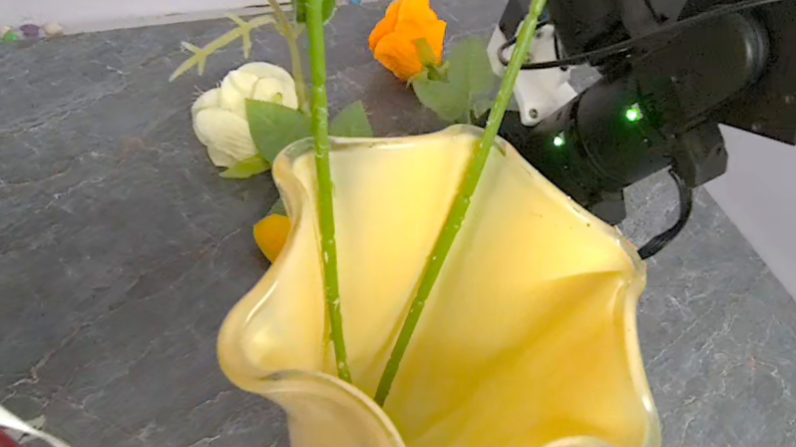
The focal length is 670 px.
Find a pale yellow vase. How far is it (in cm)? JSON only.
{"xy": [469, 352], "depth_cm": 28.6}
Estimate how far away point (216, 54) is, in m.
0.547
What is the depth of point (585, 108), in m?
0.332
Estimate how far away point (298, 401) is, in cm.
18.4
